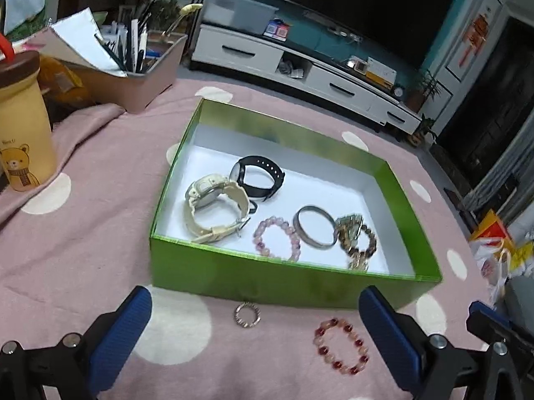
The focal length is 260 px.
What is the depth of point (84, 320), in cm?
15.1
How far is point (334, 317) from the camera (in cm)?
22.7
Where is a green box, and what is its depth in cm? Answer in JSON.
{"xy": [181, 265], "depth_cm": 16.4}
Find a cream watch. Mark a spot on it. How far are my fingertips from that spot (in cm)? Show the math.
Where the fingertips would meet: pixel (253, 281), depth ~ 13.1 cm
Cream watch: pixel (204, 190), depth ~ 22.7 cm
Forward = object depth - fingertip depth = 22.7 - 13.1 = 9.6 cm
Right of the fingertips ~ -4.5 cm
Down from the fingertips ~ -5.7 cm
Distance = sqrt(forward**2 + right**2 + down**2) = sqrt(9.6**2 + (-4.5)**2 + (-5.7)**2) = 12.0 cm
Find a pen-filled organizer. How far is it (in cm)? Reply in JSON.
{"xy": [135, 91], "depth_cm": 30.9}
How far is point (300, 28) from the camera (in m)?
1.604
